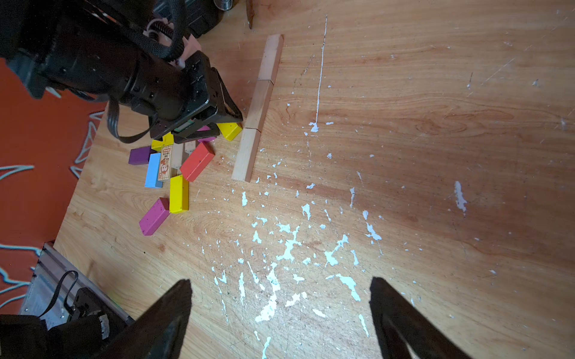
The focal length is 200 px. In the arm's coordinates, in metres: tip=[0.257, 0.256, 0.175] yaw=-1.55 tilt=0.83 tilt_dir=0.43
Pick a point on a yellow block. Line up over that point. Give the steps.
Yellow block: at (178, 183)
Where the gripper would land: (337, 258)
Gap right in the image ~ -0.255 m
Gap up in the image ~ 0.102 m
Image right, in the arm's axes = (cos(yaw), sin(yaw)) = (cos(-1.55), sin(-1.55)) = (0.021, -1.000)
Image up, in the arm's axes = (-sin(yaw), cos(yaw)) = (1.000, 0.021)
Move = gap right * image right + gap up * image up = -0.255 * (0.021, -1.000) + 0.102 * (1.000, 0.021) = (0.097, 0.257) m
Target = tip + move = (0.257, 0.256) + (0.097, 0.257) = (0.354, 0.513) m
Distance to move = sqrt(0.097**2 + 0.257**2) = 0.275 m
Lined up before the move (within 0.02 m)? 0.275 >= 0.02, so no
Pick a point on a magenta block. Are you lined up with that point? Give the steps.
Magenta block: at (158, 212)
Where the gripper would land: (337, 258)
Gap right in the image ~ -0.293 m
Gap up in the image ~ 0.058 m
Image right, in the arm's axes = (cos(yaw), sin(yaw)) = (cos(-1.55), sin(-1.55)) = (0.021, -1.000)
Image up, in the arm's axes = (-sin(yaw), cos(yaw)) = (1.000, 0.021)
Move = gap right * image right + gap up * image up = -0.293 * (0.021, -1.000) + 0.058 * (1.000, 0.021) = (0.052, 0.294) m
Target = tip + move = (0.257, 0.256) + (0.052, 0.294) = (0.309, 0.550) m
Distance to move = sqrt(0.052**2 + 0.294**2) = 0.299 m
Lined up (within 0.02 m)? 0.299 >= 0.02, so no
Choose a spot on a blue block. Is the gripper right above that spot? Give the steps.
Blue block: at (152, 183)
Where the gripper would land: (337, 258)
Gap right in the image ~ -0.321 m
Gap up in the image ~ 0.109 m
Image right, in the arm's axes = (cos(yaw), sin(yaw)) = (cos(-1.55), sin(-1.55)) = (0.021, -1.000)
Image up, in the arm's axes = (-sin(yaw), cos(yaw)) = (1.000, 0.021)
Move = gap right * image right + gap up * image up = -0.321 * (0.021, -1.000) + 0.109 * (1.000, 0.021) = (0.102, 0.323) m
Target = tip + move = (0.257, 0.256) + (0.102, 0.323) = (0.359, 0.579) m
Distance to move = sqrt(0.102**2 + 0.323**2) = 0.339 m
Lined up (within 0.02 m)? 0.339 >= 0.02, so no
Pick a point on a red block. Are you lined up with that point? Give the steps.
Red block: at (202, 155)
Where the gripper would land: (337, 258)
Gap right in the image ~ -0.205 m
Gap up in the image ~ 0.143 m
Image right, in the arm's axes = (cos(yaw), sin(yaw)) = (cos(-1.55), sin(-1.55)) = (0.021, -1.000)
Image up, in the arm's axes = (-sin(yaw), cos(yaw)) = (1.000, 0.021)
Move = gap right * image right + gap up * image up = -0.205 * (0.021, -1.000) + 0.143 * (1.000, 0.021) = (0.139, 0.208) m
Target = tip + move = (0.257, 0.256) + (0.139, 0.208) = (0.396, 0.464) m
Distance to move = sqrt(0.139**2 + 0.208**2) = 0.250 m
Lined up (within 0.02 m)? 0.250 >= 0.02, so no
